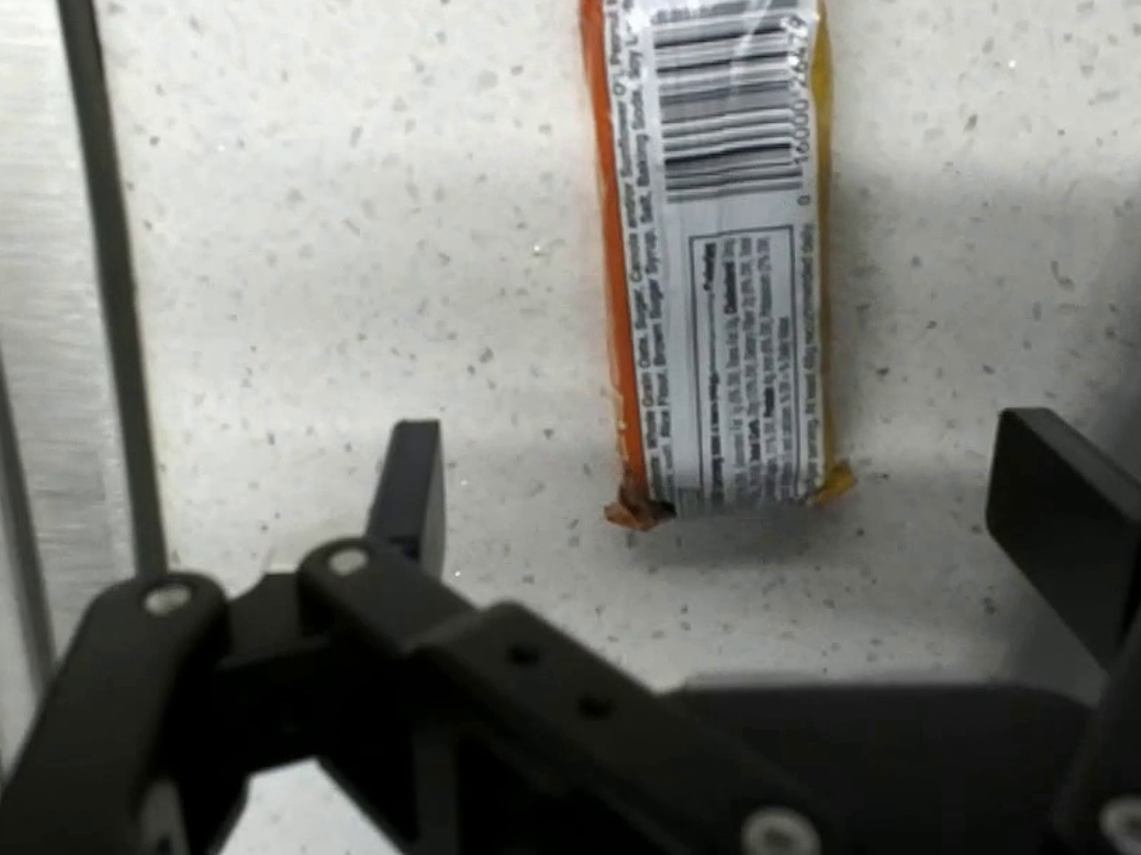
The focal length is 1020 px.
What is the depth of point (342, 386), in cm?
21.9
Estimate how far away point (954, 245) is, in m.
0.201
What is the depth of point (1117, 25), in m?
0.187
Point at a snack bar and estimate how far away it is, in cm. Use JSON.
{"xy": [720, 225], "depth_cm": 17.7}
